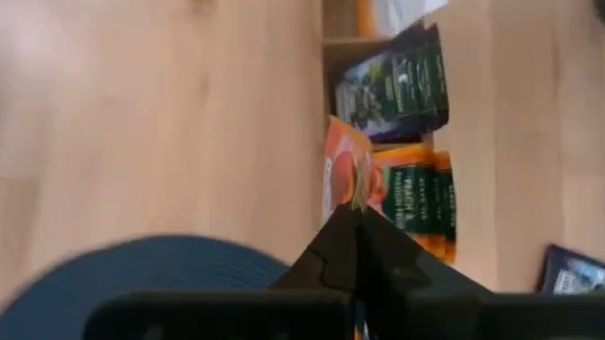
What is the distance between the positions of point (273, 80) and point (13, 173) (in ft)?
0.785

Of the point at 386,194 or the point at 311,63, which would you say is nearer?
the point at 386,194

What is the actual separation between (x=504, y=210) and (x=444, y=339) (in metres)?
0.247

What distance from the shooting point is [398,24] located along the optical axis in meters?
0.237

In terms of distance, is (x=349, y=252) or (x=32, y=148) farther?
(x=32, y=148)

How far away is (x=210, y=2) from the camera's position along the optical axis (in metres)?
0.304

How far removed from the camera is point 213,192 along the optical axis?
281mm

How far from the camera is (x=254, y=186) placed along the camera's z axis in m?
0.278

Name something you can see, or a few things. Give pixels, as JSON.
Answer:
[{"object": "orange sachet", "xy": [345, 179]}]

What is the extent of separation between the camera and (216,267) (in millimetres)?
270

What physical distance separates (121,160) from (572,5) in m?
0.396

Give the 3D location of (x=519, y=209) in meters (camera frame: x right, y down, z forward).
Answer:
(0.165, 0.030, 0.253)

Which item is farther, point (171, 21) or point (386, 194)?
point (171, 21)

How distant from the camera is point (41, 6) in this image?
1.055 ft

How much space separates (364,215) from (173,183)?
228mm

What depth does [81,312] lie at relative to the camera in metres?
0.275

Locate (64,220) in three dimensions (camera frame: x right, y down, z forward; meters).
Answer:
(-0.199, 0.043, 0.290)

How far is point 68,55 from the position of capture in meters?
0.312
